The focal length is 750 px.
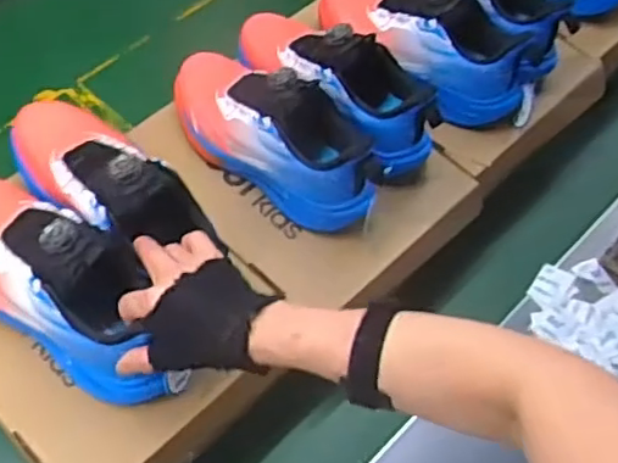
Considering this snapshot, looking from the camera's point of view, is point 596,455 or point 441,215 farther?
point 441,215

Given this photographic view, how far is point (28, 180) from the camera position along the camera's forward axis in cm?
69.1

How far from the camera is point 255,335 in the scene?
0.510 meters

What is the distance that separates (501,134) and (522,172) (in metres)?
0.096

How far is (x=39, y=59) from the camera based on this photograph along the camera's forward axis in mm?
993

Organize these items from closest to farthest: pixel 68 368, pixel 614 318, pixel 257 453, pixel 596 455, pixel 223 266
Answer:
pixel 596 455 → pixel 223 266 → pixel 68 368 → pixel 257 453 → pixel 614 318

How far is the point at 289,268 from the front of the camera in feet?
2.334

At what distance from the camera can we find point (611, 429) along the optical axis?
1.224 feet

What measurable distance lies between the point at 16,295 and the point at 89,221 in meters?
0.085

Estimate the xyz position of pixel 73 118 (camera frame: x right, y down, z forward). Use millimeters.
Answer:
(-219, -105, 689)

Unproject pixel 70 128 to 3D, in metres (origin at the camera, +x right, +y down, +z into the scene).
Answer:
(-0.219, -0.095, 0.679)

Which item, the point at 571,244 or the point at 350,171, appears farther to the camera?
the point at 571,244

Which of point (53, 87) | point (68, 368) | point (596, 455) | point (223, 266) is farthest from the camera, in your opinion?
point (53, 87)

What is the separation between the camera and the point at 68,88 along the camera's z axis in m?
0.953

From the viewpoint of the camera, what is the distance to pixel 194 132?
76.5 cm

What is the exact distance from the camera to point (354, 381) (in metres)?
0.491

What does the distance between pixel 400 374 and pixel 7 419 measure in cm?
34.8

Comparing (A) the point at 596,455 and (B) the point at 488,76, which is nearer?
(A) the point at 596,455

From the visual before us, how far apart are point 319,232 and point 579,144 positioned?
39.6 centimetres

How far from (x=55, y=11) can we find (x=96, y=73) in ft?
0.417

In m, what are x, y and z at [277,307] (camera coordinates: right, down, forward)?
(-0.022, 0.053, 0.519)

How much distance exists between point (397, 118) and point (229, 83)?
0.566ft

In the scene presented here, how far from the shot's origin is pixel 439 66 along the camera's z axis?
77.6cm
